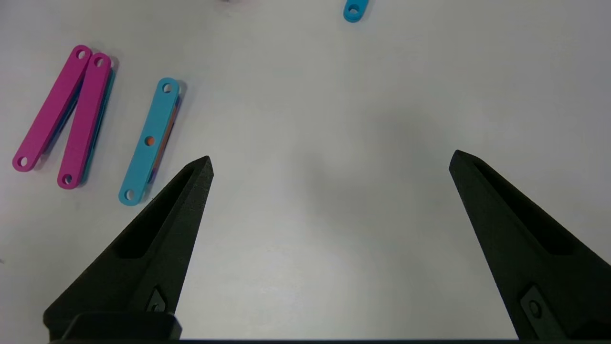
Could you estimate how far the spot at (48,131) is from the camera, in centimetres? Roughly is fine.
The spot at (48,131) appears at a camera distance of 28 cm.
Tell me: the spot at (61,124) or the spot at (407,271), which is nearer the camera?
Measured from the camera, the closer of the spot at (61,124) and the spot at (407,271) is the spot at (407,271).
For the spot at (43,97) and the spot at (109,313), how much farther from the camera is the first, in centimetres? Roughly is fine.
The range offset of the spot at (43,97) beyond the spot at (109,313) is 24 cm.
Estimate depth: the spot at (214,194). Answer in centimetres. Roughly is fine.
From the lens, the spot at (214,194) is about 27 cm away.
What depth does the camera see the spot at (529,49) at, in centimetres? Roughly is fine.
The distance from the camera to the spot at (529,49) is 27 cm.
